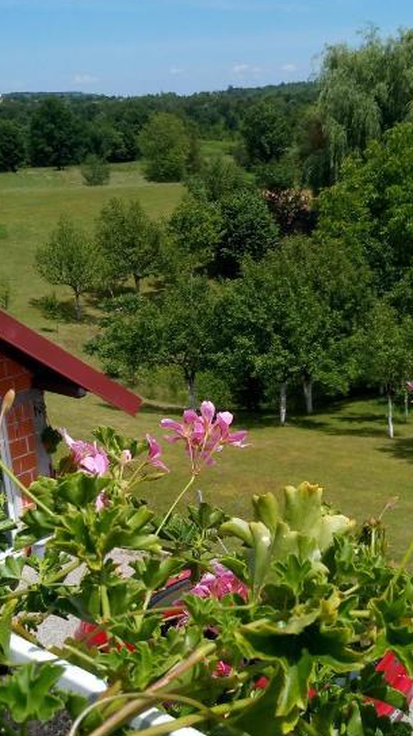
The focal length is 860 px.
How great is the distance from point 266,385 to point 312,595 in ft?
78.2

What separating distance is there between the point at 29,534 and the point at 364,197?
29421mm

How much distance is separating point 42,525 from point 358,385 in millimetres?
27659

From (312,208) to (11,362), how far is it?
111ft

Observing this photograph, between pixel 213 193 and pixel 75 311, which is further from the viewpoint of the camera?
pixel 213 193

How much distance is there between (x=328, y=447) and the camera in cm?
2082

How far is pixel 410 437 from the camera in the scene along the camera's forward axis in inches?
886

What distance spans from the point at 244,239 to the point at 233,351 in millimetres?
18329

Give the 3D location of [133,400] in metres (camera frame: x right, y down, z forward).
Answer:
(-0.57, 0.25, 6.74)

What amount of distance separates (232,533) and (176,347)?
22942 mm

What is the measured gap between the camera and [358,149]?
32.1 meters

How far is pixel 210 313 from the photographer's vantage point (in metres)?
25.0

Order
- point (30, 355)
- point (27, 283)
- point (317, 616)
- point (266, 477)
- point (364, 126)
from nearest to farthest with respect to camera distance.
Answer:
point (317, 616) < point (30, 355) < point (266, 477) < point (364, 126) < point (27, 283)

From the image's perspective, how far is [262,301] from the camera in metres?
23.6

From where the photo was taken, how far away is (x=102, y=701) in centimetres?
145

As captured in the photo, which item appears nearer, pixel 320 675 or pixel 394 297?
pixel 320 675

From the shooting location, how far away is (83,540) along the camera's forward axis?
184 centimetres

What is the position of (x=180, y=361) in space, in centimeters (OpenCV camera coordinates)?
(-74, -20, 2513)

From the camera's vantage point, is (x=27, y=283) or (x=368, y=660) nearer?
(x=368, y=660)

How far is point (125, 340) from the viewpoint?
25855 mm

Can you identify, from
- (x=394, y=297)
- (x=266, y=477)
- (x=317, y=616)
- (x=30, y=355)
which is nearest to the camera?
(x=317, y=616)

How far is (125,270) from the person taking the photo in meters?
38.7

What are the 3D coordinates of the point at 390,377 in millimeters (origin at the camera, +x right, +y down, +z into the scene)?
(4469, 227, 20779)
